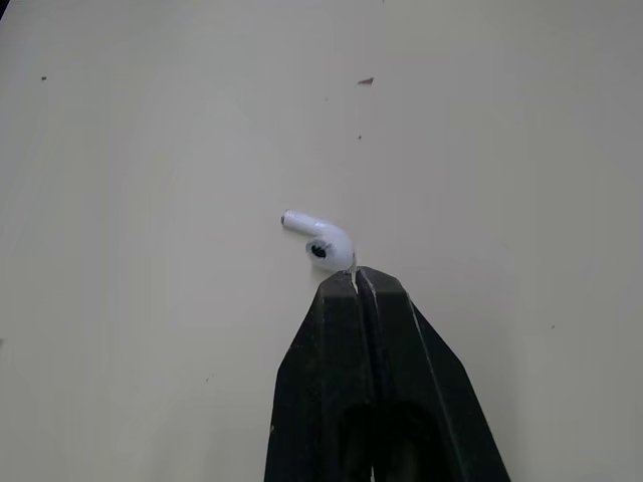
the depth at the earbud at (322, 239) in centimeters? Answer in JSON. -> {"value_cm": 13.4}
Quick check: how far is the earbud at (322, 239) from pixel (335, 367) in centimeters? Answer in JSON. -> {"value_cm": 7.6}
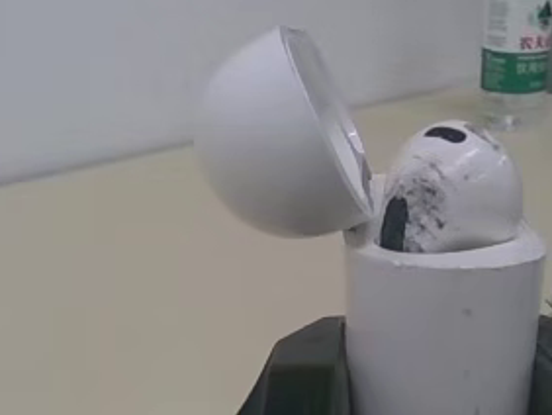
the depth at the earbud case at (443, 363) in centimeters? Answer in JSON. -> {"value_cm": 7.3}
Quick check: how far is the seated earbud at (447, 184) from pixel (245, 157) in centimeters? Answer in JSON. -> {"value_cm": 2.0}
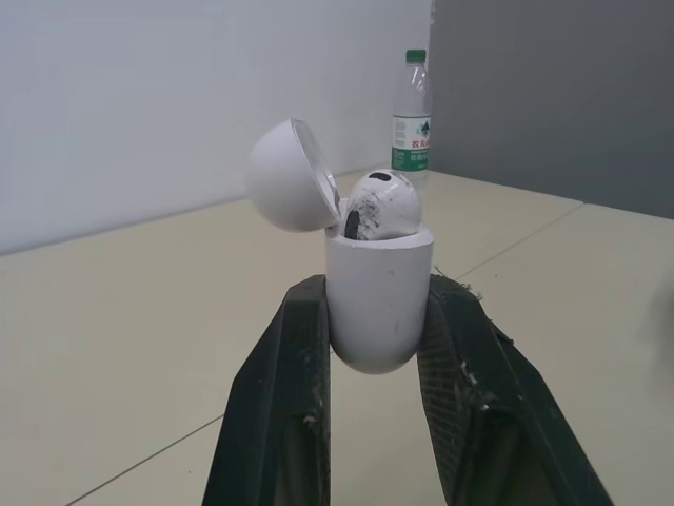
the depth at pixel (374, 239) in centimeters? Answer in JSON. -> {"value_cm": 7.5}
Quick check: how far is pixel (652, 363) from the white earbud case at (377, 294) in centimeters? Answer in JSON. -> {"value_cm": 31.6}
